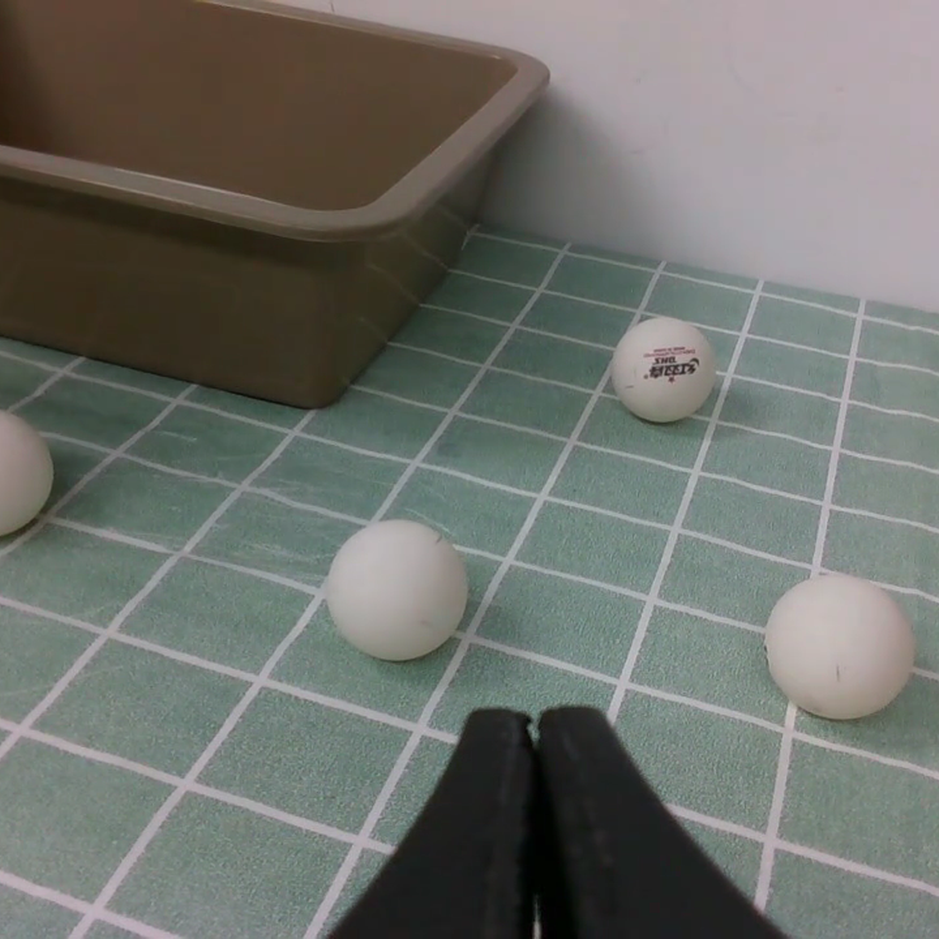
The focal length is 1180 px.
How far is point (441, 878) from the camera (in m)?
0.084
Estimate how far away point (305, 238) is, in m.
0.376
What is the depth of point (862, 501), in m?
0.435
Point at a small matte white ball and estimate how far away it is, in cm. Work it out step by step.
Location: (399, 569)
Endpoints: (347, 540), (447, 640)
Apparent size = sqrt((447 - 347)^2 + (640 - 540)^2) = 141 px
Real size ≈ 4.0 cm
Depth = focal length * real size / apparent size = 1180 * 4.0 / 141 = 33.5 cm
